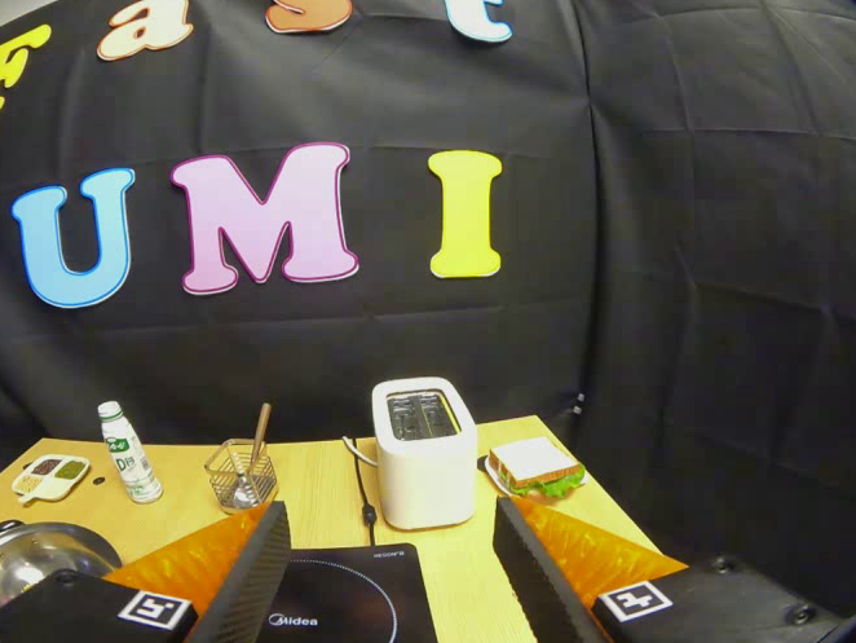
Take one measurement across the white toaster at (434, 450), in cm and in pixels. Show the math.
Physical span ≈ 12.2 cm
Opposite edges: (377, 456), (476, 447)
Span in the image = √((476 − 377)² + (456 − 447)²) = 99 px
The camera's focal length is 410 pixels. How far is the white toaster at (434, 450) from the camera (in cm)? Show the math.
Depth = focal length × physical span ÷ span in the image = 410 × 12.2 ÷ 99 = 50.5 cm
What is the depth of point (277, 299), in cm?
83.0
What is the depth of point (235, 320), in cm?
82.5
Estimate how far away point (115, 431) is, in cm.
53.9
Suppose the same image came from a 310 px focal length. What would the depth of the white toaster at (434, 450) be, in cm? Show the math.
Depth = focal length × physical span ÷ span in the image = 310 × 12.2 ÷ 99 = 38.2 cm
